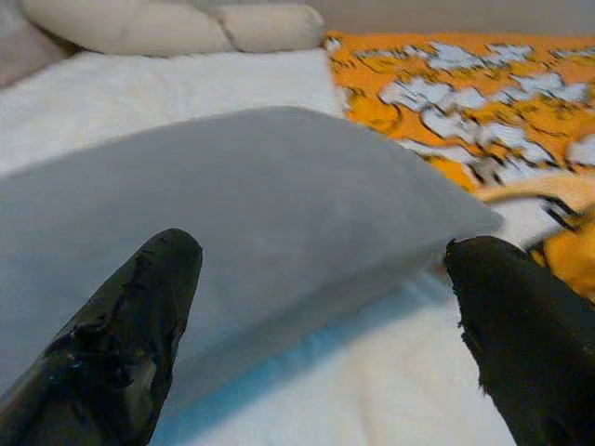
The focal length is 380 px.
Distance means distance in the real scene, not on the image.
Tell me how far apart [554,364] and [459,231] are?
22.4 centimetres

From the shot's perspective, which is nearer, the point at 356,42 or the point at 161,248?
the point at 161,248

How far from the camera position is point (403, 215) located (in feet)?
0.85

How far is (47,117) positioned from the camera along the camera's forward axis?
0.68 m

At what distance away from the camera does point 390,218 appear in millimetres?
253

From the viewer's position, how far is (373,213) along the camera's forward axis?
248mm

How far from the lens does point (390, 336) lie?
30.8 centimetres

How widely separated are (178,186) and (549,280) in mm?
197

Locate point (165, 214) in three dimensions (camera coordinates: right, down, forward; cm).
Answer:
(-7.1, -0.5, 21.2)

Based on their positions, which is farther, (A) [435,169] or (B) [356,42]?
(B) [356,42]

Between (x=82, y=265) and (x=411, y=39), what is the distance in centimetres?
104.3

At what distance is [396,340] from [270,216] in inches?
6.28

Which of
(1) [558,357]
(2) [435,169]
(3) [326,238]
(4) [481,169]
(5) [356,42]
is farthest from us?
(5) [356,42]

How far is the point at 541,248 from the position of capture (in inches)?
12.26

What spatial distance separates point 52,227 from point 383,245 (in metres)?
0.19

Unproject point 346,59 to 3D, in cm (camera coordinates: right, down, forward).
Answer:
(12.1, -37.6, 87.5)

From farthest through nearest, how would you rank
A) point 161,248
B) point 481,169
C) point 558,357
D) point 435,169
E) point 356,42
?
point 356,42, point 481,169, point 435,169, point 161,248, point 558,357

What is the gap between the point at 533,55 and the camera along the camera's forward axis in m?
0.90

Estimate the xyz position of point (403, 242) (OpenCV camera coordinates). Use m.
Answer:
(0.074, 0.014, 0.256)

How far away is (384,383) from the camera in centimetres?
27.8

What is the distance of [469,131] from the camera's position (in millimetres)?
578

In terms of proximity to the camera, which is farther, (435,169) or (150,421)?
(435,169)

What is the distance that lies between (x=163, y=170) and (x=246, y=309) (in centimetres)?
10.2
